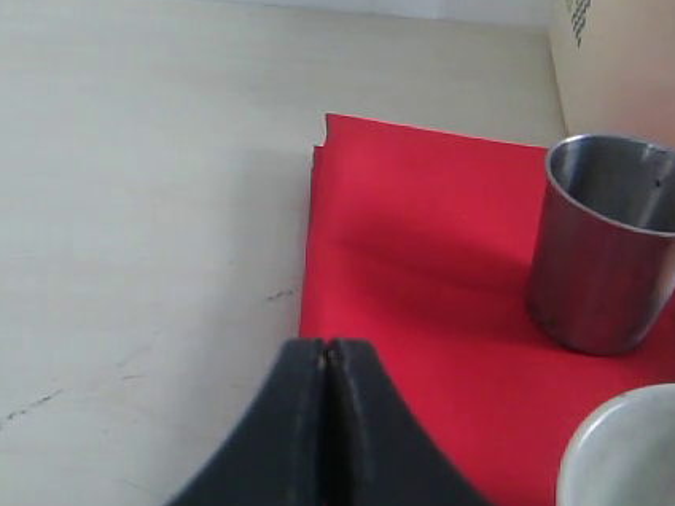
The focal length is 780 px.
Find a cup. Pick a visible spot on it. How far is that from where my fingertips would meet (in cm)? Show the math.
Where the fingertips would meet: at (335, 396), depth ~ 12.0 cm
Cup: at (623, 239), depth ~ 31.5 cm
Ahead = object depth - fingertip depth = 31.5 - 12.0 = 19.5 cm
Right of the fingertips ~ 11.8 cm
Down from the fingertips ~ -1.1 cm
Total distance = sqrt(ahead**2 + right**2 + down**2) = sqrt(19.5**2 + 11.8**2 + (-1.1)**2) = 22.8 cm
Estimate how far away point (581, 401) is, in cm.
34.3
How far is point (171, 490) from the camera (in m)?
0.295
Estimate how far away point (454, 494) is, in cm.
7.6
